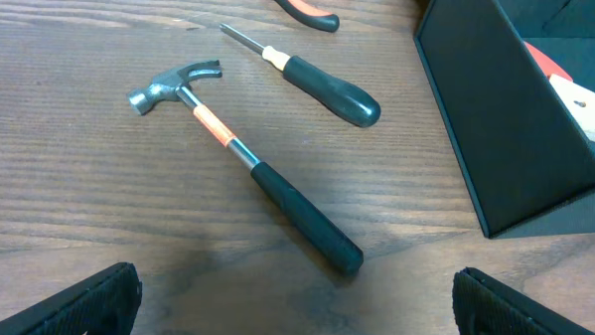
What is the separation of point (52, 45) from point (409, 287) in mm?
302

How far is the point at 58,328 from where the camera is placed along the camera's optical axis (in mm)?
65

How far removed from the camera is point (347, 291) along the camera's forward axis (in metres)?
0.17

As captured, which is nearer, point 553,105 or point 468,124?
point 553,105

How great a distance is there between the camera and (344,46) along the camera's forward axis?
0.874 ft

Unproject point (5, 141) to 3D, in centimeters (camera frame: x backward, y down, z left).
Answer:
(-20.1, -1.6, 18.3)

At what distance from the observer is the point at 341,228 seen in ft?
0.62

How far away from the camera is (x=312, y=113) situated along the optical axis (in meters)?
0.23

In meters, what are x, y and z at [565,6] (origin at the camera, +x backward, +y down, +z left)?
(-0.255, -0.128, -0.214)

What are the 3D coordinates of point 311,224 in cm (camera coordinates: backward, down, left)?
(-17.9, 3.1, -0.8)

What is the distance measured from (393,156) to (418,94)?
6.3cm

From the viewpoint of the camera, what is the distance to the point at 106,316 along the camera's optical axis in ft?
0.27

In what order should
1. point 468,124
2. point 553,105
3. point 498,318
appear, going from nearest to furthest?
1. point 498,318
2. point 553,105
3. point 468,124

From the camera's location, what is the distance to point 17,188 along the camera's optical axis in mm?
187

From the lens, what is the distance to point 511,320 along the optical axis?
7.0cm

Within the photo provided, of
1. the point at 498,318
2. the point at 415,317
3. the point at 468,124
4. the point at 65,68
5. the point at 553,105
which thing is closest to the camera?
the point at 498,318

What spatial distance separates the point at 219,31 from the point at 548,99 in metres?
0.23

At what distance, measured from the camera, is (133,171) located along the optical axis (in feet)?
0.65

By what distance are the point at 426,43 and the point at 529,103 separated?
4.74 inches

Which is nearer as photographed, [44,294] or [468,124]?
[44,294]

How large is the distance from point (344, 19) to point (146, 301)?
26.1 cm

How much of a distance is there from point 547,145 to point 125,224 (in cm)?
22.0

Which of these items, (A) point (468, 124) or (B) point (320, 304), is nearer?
(B) point (320, 304)
